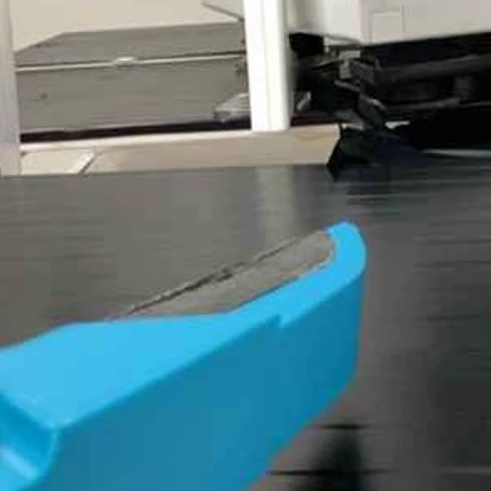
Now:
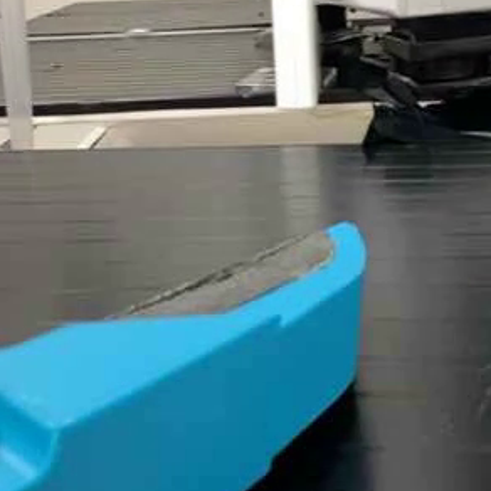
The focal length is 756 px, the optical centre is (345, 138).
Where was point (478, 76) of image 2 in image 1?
[442, 98]
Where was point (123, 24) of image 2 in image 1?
[110, 53]
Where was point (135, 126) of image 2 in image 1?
[122, 152]
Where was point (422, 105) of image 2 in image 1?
[390, 126]
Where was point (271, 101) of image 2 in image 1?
[247, 125]
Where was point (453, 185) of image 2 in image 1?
[411, 199]
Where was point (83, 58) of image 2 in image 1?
[69, 87]
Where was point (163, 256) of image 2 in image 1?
[142, 268]
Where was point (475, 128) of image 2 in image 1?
[437, 147]
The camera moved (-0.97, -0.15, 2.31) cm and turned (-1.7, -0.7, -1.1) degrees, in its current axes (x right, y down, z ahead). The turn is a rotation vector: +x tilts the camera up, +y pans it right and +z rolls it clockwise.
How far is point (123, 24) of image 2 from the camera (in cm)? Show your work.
Match in image 1: (110, 53)
Lens distortion: small
With the camera's turn undone = (110, 53) rotated by (1.7, 0.7, 1.1) degrees = (121, 26)
Disparity in x = 121 - 123 = -2 px, too small to triangulate
Depth ~ 70.3 cm
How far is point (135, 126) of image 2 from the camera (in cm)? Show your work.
Match in image 1: (122, 152)
Lens distortion: small
With the camera's turn undone = (122, 152) rotated by (1.7, 0.7, 1.1) degrees = (132, 125)
Disparity in x = 132 - 135 = -3 px, too small to triangulate
Depth ~ 40.1 cm
